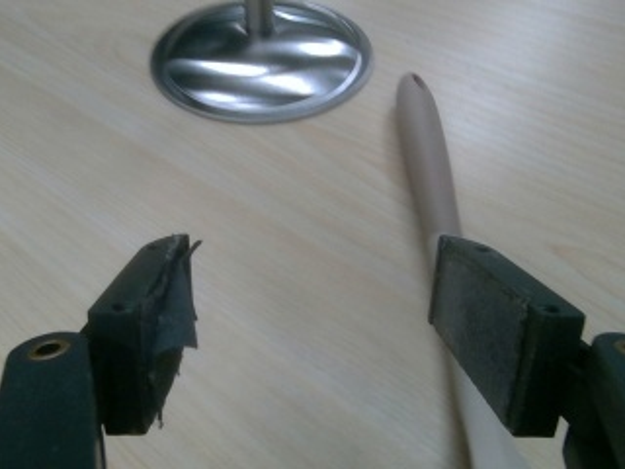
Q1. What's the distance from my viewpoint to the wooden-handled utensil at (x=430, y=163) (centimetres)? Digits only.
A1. 22.4

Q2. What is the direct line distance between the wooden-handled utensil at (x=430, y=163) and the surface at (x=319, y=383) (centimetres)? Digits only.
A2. 12.5

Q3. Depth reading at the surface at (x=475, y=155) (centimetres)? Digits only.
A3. 24.0

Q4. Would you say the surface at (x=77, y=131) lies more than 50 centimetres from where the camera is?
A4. nope

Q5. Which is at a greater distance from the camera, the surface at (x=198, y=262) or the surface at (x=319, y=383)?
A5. surface at (x=198, y=262)

